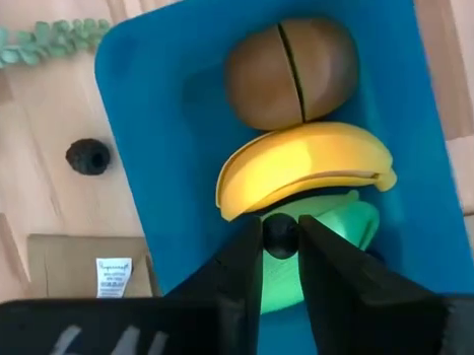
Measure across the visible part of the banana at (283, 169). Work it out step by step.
Real span ≈ 8.9 cm
Endpoints: (217, 182), (386, 149)
Span in the image = √((386 - 217)² + (182 - 149)²) = 172 px
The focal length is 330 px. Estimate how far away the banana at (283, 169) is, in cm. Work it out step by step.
Distance = focal length × real span / span in the image = 330 × 8.9 / 172 = 17.1 cm
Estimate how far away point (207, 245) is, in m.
0.199
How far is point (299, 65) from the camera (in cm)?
14.6
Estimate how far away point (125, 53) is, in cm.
14.3
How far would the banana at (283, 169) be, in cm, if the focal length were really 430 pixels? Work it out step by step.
Distance = focal length × real span / span in the image = 430 × 8.9 / 172 = 22.2 cm
